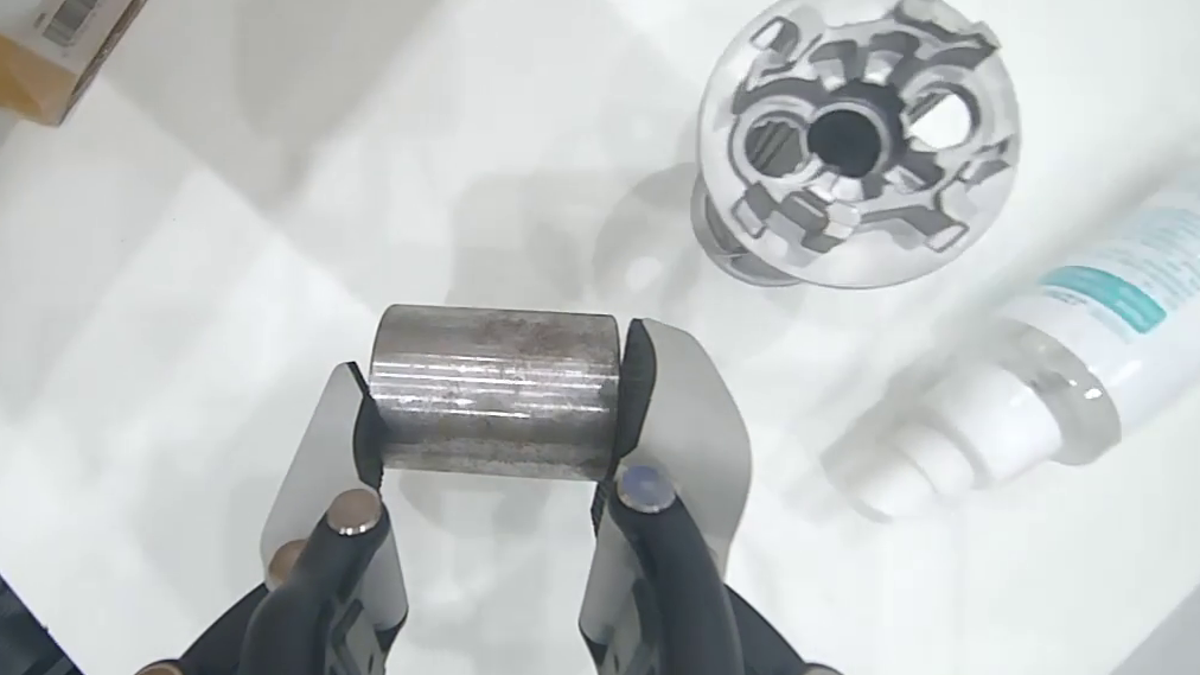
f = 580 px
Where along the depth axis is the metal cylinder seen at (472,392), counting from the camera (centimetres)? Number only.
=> 11.1
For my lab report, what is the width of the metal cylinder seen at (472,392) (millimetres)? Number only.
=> 33
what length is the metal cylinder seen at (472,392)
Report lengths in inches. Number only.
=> 1.9
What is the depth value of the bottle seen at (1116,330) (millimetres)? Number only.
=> 113
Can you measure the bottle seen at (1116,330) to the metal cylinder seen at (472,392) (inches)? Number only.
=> 5.3
